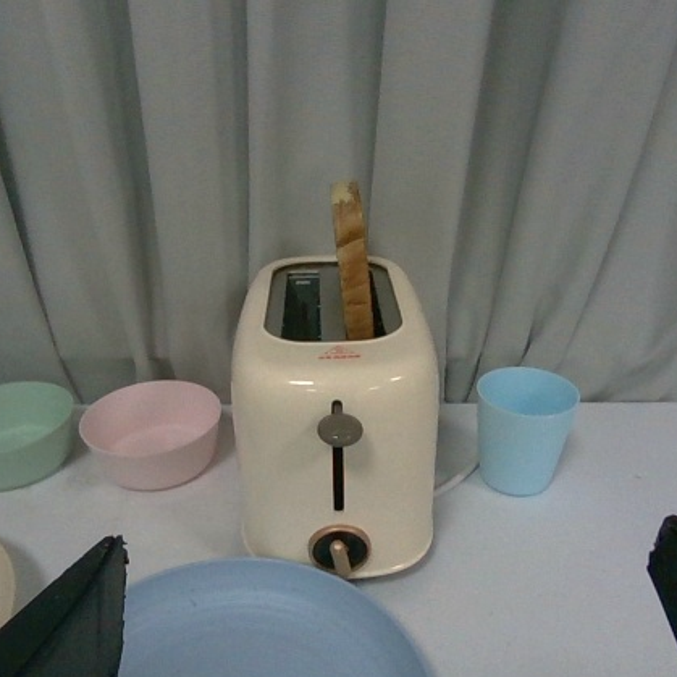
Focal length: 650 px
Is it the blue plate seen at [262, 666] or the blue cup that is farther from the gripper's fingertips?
the blue cup
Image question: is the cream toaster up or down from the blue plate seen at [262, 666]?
up
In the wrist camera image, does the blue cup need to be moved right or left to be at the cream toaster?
left
